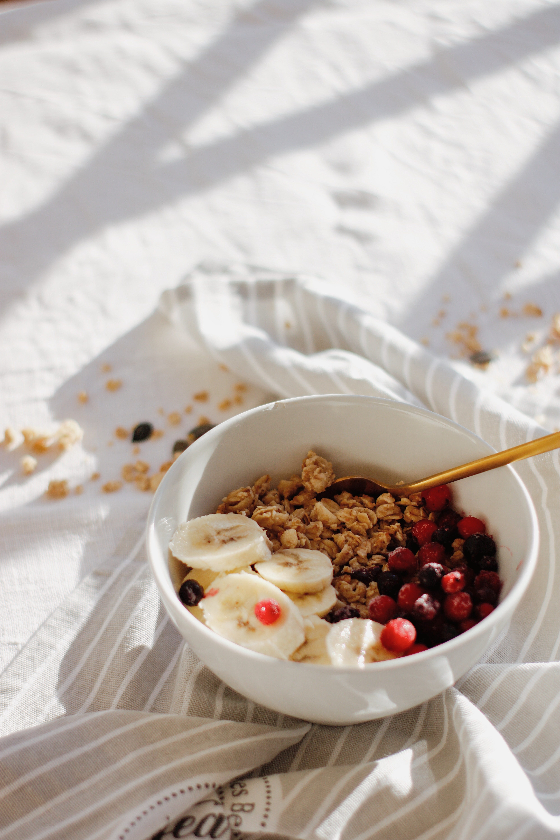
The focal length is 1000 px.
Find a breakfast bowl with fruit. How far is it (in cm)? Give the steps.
Pixel: (338, 556)
Edges: (150, 542), (533, 566)
Span in pixels = √((533 - 150)² + (566 - 542)²) = 384 px
Physical span ≈ 14.4 cm
Depth = focal length × physical span / span in pixels = 1000 × 14.4 / 384 = 37.5 cm
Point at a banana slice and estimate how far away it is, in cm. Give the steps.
Pixel: (220, 542)
Edges: (170, 542), (269, 542)
Span in pixels = 269 - 170 = 99 px
Physical span ≈ 3.7 cm
Depth = focal length × physical span / span in pixels = 1000 × 3.7 / 99 = 37.4 cm
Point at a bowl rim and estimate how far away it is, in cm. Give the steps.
Pixel: (371, 666)
Edges: (146, 542), (536, 552)
Span in pixels = √((536 - 146)² + (552 - 542)²) = 390 px
Physical span ≈ 13.3 cm
Depth = focal length × physical span / span in pixels = 1000 × 13.3 / 390 = 34.1 cm
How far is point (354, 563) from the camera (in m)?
0.388
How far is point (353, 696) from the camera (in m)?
0.334
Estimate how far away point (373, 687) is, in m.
0.329
